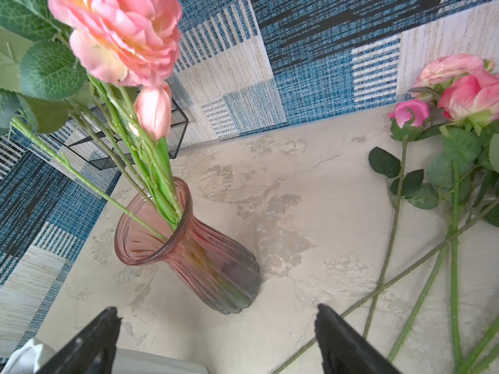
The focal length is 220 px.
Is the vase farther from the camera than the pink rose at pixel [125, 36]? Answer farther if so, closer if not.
farther
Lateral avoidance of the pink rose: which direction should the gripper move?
right
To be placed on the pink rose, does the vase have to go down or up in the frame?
up
